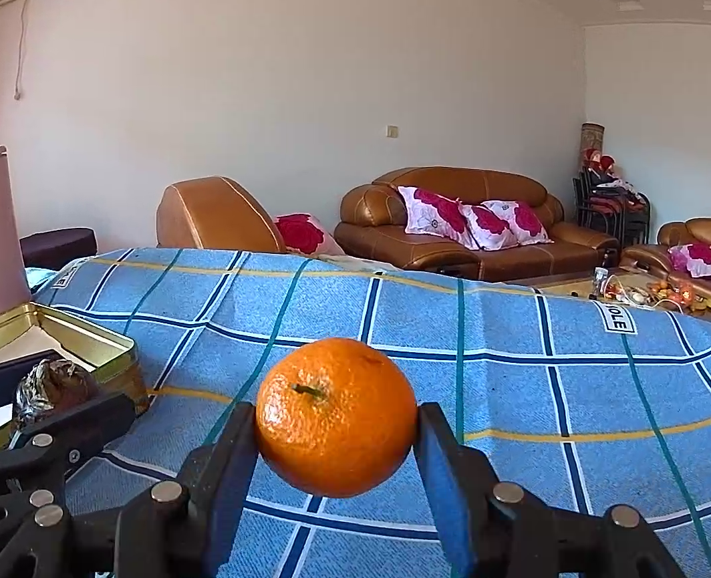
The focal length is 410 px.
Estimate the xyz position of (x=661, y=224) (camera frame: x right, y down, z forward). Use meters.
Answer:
(2.929, -0.649, 3.093)

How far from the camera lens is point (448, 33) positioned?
9.039ft

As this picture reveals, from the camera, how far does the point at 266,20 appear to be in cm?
217.5

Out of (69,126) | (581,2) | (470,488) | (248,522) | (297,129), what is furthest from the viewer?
(581,2)

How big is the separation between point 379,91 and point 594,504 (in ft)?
9.560

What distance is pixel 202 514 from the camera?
2.65 inches

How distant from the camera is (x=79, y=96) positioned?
1.819 metres

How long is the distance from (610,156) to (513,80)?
1357mm

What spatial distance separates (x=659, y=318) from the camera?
319mm

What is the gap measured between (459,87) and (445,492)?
3398 mm

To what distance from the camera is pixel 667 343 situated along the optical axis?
0.294m

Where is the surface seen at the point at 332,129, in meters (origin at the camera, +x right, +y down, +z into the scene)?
(-0.145, -1.070, 2.615)

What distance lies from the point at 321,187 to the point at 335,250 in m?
0.825

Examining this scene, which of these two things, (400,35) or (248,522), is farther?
(400,35)

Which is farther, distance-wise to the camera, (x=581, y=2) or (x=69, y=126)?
(x=581, y=2)

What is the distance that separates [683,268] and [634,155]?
1.567m

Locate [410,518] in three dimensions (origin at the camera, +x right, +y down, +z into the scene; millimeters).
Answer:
(30, 120, 190)

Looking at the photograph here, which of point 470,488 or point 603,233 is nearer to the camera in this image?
point 470,488

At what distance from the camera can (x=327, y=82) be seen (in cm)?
249.1

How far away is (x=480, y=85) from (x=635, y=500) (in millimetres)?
3480

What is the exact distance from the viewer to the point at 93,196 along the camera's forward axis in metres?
2.058

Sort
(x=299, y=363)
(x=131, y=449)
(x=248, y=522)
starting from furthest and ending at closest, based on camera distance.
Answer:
1. (x=131, y=449)
2. (x=248, y=522)
3. (x=299, y=363)

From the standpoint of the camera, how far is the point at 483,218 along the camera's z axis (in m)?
2.521
